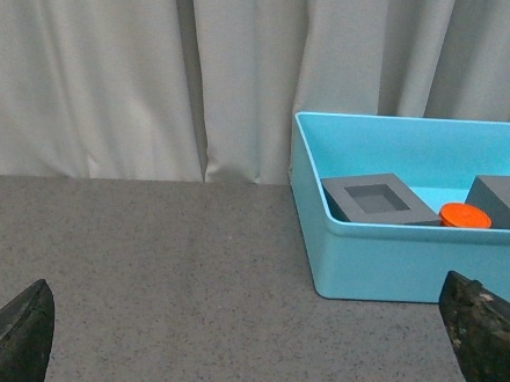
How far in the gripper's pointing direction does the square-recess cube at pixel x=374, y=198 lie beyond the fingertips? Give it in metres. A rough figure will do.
0.34
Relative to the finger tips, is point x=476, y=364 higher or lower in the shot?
lower
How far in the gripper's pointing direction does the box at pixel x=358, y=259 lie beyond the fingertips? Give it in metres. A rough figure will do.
0.26
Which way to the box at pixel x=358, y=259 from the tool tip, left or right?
right
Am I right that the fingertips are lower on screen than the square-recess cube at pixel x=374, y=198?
yes
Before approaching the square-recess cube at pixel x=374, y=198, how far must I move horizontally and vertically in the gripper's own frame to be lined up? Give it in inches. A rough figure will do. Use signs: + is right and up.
(+7, -7)
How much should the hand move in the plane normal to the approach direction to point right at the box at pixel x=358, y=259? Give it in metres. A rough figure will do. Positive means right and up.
(+0.14, -0.19)
